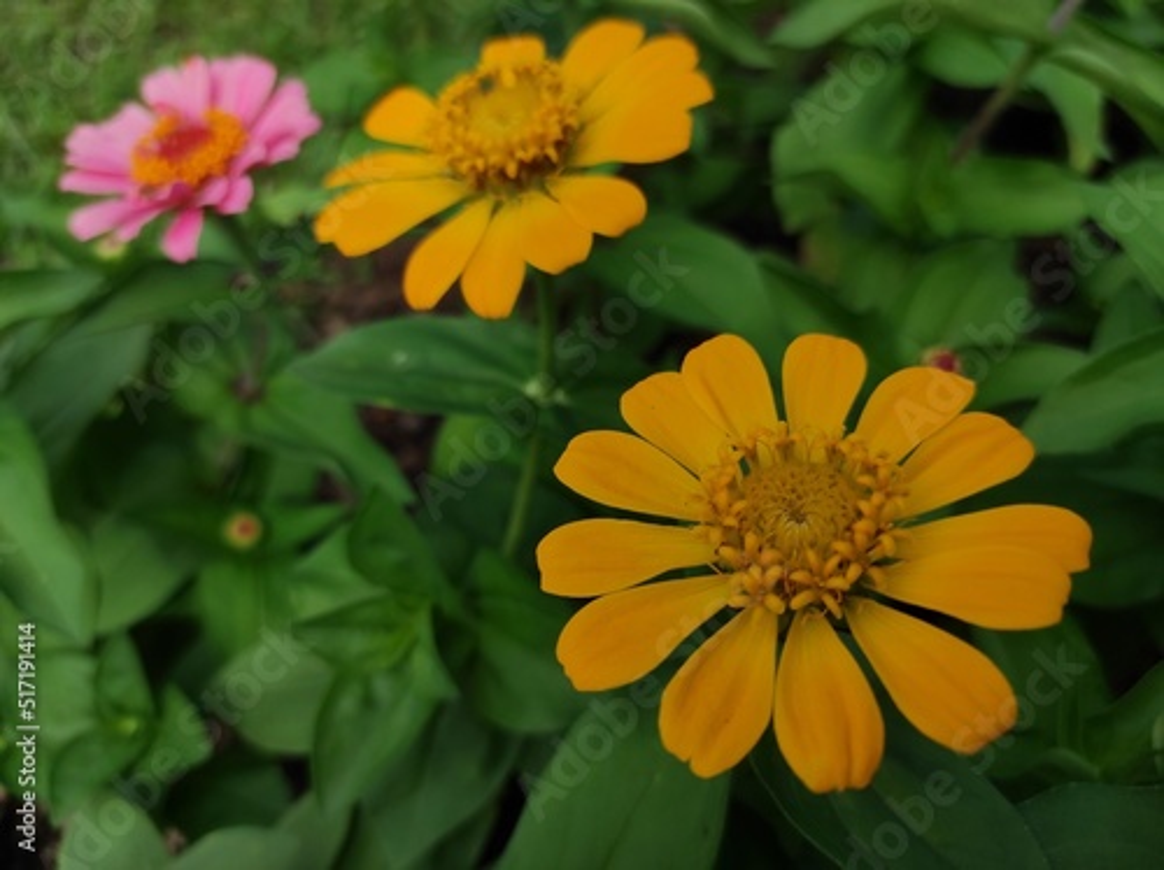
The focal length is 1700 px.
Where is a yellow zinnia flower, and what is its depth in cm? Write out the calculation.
Pixel: (804, 554)
Edge pixels: (548, 536), (1079, 568)
Size in pixels = √((1079 − 548)² + (568 − 536)²) = 532 px
Real size ≈ 6.3 cm
Distance from the camera = focal length × real size / size in pixels = 1700 × 6.3 / 532 = 20.1 cm
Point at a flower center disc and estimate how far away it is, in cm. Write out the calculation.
Pixel: (801, 519)
Edge pixels: (713, 543), (904, 494)
Size in pixels = √((904 − 713)² + (543 − 494)²) = 197 px
Real size ≈ 2.3 cm
Distance from the camera = focal length × real size / size in pixels = 1700 × 2.3 / 197 = 19.8 cm
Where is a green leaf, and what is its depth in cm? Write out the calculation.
Pixel: (427, 364)
Edge pixels: (289, 368), (531, 361)
Size in pixels = √((531 − 289)² + (368 − 361)²) = 242 px
Real size ≈ 3.7 cm
Distance from the camera = focal length × real size / size in pixels = 1700 × 3.7 / 242 = 26.0 cm
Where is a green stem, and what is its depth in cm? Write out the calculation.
Pixel: (538, 398)
Edge pixels: (513, 557), (548, 280)
Size in pixels = √((548 − 513)² + (557 − 280)²) = 279 px
Real size ≈ 4.0 cm
Distance from the camera = focal length × real size / size in pixels = 1700 × 4.0 / 279 = 24.4 cm
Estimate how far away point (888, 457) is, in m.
0.204
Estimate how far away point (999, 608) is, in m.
0.188
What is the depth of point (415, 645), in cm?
24.6
